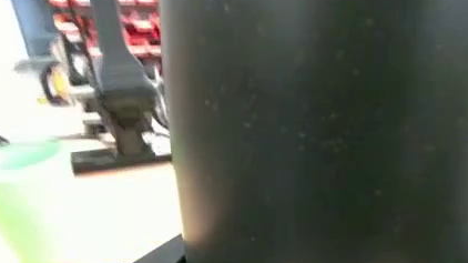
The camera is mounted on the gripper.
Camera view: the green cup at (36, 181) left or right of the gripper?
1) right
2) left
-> 2
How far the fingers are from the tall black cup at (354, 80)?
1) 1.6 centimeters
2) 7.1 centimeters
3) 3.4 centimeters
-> 2
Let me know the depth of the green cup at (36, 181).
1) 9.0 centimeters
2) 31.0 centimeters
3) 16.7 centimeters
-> 2
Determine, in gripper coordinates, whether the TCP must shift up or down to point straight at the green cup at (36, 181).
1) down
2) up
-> 1
